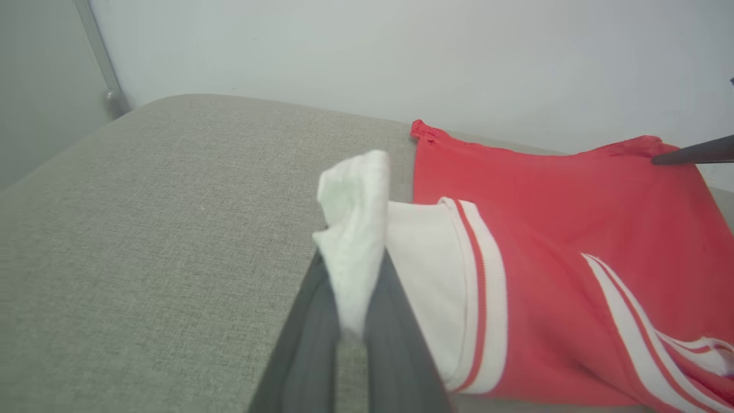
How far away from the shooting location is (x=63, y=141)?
1.862 feet

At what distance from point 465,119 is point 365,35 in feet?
0.88

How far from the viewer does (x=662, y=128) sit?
0.57 m

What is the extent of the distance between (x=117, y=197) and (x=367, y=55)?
1.548 ft

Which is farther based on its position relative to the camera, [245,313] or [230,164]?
[230,164]

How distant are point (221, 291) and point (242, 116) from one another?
0.27 meters

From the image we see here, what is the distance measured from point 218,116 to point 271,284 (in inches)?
11.01

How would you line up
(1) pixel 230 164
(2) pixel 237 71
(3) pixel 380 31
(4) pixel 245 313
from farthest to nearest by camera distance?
1. (2) pixel 237 71
2. (3) pixel 380 31
3. (1) pixel 230 164
4. (4) pixel 245 313

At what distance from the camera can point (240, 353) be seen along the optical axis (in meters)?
0.16

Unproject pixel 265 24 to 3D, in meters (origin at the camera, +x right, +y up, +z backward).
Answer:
(-0.191, 0.330, -0.536)

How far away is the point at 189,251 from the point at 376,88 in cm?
49.1

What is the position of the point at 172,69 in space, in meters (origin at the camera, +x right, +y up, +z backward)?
(-0.427, 0.280, -0.613)

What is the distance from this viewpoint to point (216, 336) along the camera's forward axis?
162 mm

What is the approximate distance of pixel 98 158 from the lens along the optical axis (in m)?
0.28

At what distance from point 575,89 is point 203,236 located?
0.68 metres

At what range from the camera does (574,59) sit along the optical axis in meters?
0.51

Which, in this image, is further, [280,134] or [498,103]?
[498,103]

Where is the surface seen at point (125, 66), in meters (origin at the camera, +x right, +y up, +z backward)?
(-0.548, 0.296, -0.622)

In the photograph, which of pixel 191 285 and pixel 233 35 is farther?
pixel 233 35

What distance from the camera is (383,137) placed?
0.38 metres

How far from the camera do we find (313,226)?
9.14 inches

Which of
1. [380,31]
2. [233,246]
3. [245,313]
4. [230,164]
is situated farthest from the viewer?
[380,31]

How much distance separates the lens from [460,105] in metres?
0.59
